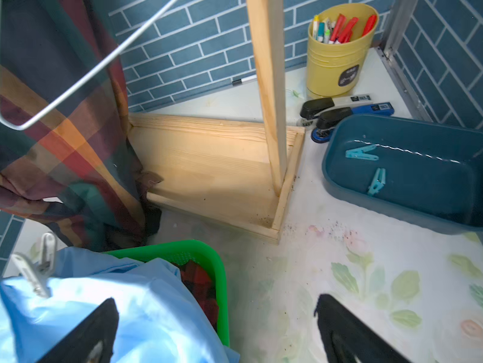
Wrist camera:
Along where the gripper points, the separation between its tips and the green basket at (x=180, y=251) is 8.6 inches.
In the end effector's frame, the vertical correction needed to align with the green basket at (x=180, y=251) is 6.8 inches down.
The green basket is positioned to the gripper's left.
